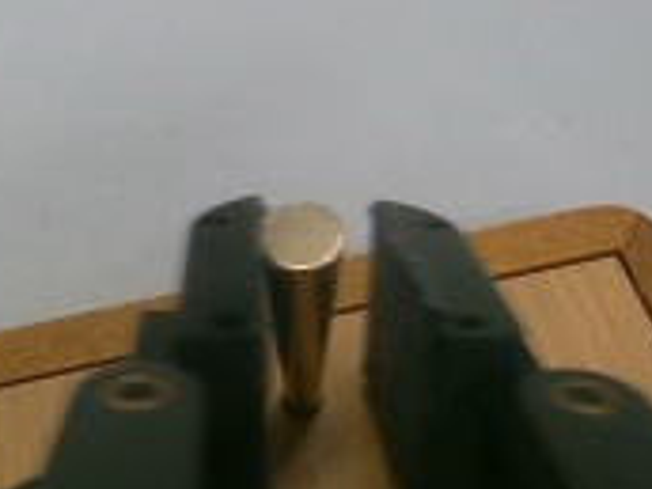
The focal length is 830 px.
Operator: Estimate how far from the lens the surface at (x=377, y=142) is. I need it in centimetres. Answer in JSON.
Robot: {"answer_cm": 16.4}
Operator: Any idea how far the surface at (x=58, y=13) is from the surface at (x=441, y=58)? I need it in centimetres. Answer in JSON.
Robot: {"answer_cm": 8.3}
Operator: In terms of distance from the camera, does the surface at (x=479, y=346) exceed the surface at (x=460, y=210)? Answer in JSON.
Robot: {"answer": false}
